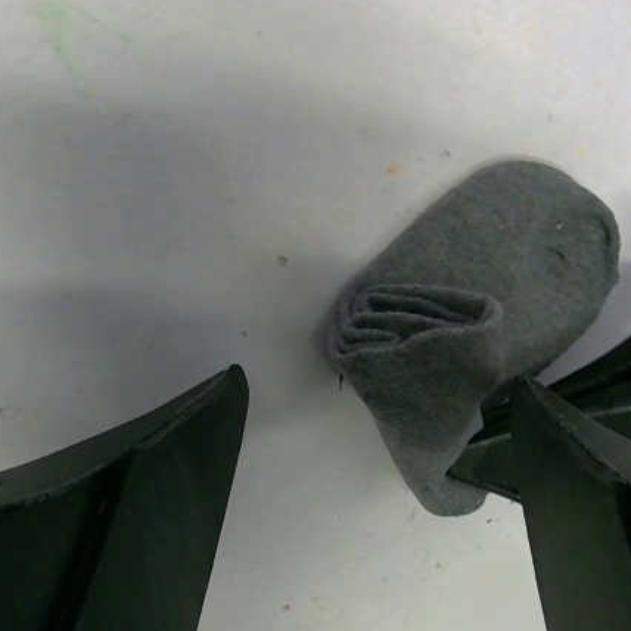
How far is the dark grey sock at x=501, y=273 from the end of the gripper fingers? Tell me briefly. 0.073 m from the fingertips.
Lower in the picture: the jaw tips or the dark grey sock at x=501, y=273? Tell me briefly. The jaw tips are lower in the picture.
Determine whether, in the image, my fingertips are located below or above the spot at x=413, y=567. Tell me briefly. In the image, the fingertips are above the spot at x=413, y=567.
